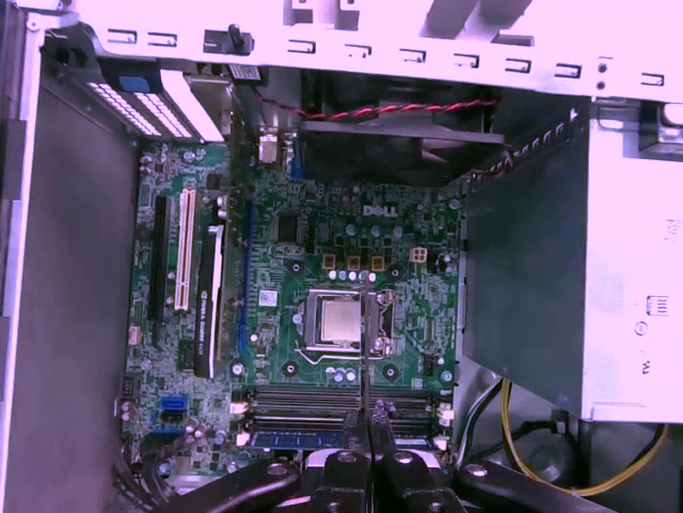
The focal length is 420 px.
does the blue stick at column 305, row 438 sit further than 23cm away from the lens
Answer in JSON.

{"value": true}

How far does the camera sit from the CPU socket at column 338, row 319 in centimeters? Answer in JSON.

{"value_cm": 31.3}

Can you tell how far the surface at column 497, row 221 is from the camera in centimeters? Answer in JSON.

{"value_cm": 28.2}

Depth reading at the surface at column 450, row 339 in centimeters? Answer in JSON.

{"value_cm": 32.4}

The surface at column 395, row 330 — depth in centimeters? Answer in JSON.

{"value_cm": 32.1}

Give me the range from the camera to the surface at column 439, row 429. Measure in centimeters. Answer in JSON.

{"value_cm": 30.6}

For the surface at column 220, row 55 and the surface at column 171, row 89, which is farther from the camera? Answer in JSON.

{"value": "surface at column 171, row 89"}

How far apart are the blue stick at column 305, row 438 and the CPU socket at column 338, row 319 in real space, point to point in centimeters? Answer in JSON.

{"value_cm": 8.8}

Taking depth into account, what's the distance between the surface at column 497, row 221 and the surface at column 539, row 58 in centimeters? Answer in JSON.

{"value_cm": 12.5}

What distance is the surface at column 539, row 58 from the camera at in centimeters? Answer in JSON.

{"value_cm": 17.2}

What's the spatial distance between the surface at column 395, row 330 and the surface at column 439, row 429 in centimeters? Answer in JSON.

{"value_cm": 7.7}

